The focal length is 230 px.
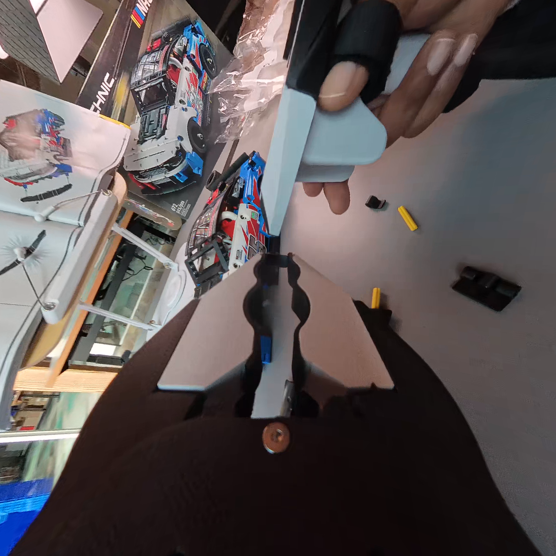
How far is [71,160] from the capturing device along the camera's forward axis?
0.372 meters

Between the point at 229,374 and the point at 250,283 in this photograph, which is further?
the point at 250,283

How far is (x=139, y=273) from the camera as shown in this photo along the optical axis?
158.77 inches

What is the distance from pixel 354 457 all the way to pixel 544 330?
122 millimetres

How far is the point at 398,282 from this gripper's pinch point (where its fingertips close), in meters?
0.085

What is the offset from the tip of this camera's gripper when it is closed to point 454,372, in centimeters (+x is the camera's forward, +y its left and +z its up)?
(-2.9, -9.3, -6.4)

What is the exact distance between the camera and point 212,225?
0.842ft

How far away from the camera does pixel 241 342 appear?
0.253ft

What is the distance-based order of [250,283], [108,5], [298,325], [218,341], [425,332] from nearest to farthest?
[218,341], [250,283], [425,332], [298,325], [108,5]

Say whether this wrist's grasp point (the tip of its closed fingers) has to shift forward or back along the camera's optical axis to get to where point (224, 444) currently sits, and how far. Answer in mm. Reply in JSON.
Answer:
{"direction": "back", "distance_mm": 104}

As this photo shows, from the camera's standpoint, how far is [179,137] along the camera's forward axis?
1.712 feet

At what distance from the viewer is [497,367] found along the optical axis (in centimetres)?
11.3

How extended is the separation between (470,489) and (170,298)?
1.541 ft

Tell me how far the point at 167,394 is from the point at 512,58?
26.0 centimetres

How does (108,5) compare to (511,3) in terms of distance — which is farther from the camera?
(108,5)

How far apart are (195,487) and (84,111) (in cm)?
61.9

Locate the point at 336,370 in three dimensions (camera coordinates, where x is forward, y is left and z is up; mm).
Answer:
(68, -17, -27)

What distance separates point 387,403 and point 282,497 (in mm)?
34

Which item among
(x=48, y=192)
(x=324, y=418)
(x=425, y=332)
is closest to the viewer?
(x=324, y=418)

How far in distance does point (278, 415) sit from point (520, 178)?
0.228 m

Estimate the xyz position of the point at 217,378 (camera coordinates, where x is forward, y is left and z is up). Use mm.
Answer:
(66, 17, -28)

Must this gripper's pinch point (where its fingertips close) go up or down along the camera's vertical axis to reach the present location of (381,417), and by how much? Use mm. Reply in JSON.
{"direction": "down", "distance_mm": 49}

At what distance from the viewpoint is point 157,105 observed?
18.98 inches

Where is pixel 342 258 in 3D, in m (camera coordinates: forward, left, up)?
(0.203, -0.056, 0.017)

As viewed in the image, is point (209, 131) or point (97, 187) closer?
point (97, 187)

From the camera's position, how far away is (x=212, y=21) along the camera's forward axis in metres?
0.943

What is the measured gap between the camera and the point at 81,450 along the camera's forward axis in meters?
0.051
